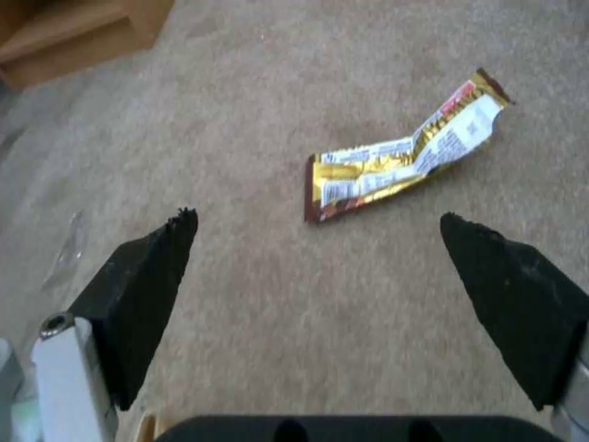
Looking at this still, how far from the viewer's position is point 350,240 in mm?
298

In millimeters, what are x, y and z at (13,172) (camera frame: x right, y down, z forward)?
(-527, -68, 556)

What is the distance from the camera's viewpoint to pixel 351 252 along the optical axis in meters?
0.293

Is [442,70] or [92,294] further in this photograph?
[442,70]

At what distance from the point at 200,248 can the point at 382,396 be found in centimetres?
22.6

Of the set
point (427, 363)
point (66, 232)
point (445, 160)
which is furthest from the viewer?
point (66, 232)

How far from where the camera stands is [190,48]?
594 mm

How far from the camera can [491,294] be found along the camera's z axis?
0.311ft

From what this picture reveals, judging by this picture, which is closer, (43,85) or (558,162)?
(558,162)

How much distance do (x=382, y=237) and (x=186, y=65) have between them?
45.9 centimetres

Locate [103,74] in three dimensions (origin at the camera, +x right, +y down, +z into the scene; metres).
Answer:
(-0.419, -0.241, 0.651)

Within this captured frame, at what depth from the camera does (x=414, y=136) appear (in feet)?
1.045

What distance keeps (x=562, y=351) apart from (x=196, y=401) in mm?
269

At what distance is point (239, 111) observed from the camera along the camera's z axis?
452mm

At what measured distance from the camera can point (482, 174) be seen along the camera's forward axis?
290 millimetres

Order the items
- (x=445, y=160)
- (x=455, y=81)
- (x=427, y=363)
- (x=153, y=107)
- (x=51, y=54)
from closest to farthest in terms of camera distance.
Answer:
(x=427, y=363) < (x=445, y=160) < (x=455, y=81) < (x=153, y=107) < (x=51, y=54)

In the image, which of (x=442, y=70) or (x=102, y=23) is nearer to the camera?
(x=442, y=70)

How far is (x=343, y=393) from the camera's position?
0.781ft

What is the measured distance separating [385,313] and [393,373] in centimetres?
3.8

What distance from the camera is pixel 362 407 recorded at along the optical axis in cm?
23.0

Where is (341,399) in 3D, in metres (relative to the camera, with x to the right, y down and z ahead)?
(0.037, 0.106, 0.237)

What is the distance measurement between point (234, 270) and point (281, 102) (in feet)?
0.681

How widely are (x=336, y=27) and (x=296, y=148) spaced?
0.673 feet
